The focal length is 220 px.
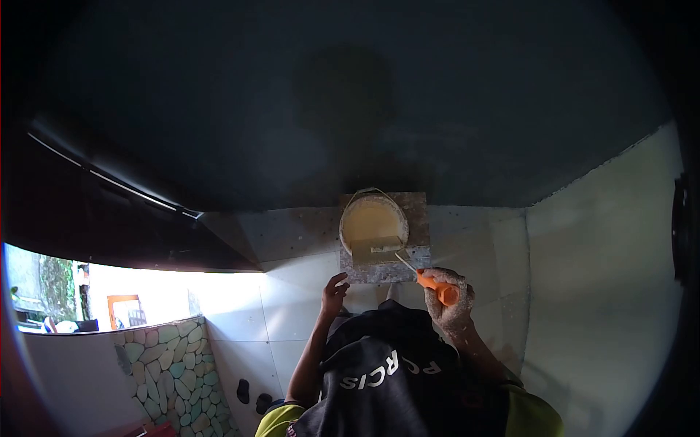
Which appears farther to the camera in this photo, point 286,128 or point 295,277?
point 295,277

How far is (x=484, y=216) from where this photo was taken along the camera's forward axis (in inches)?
60.73

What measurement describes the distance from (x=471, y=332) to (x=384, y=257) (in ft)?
1.594

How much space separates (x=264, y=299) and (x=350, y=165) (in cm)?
108.9

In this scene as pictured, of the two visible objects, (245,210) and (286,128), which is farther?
(245,210)

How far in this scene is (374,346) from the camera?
37.8 cm

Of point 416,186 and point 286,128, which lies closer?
point 286,128

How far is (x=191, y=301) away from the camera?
1.496 metres

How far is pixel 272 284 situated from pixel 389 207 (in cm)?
99.4

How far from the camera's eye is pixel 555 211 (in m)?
1.529

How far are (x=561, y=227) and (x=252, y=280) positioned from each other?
2.901 metres

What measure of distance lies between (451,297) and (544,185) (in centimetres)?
139.6

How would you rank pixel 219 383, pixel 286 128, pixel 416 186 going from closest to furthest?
pixel 286 128, pixel 416 186, pixel 219 383

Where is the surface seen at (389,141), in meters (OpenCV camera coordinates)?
(0.171, -0.345, 0.809)

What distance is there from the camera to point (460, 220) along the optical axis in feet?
5.002

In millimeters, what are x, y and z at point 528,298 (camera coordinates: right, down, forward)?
(1515, 564, 1324)

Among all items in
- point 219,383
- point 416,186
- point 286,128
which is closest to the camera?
point 286,128

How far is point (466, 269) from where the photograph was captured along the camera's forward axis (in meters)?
1.446

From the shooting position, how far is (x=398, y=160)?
3.038 ft

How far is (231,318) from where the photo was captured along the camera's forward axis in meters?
1.483

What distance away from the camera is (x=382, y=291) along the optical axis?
1.437m

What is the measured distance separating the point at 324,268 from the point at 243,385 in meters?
1.175

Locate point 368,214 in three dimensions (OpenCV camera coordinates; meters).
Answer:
(0.096, -0.067, 0.963)
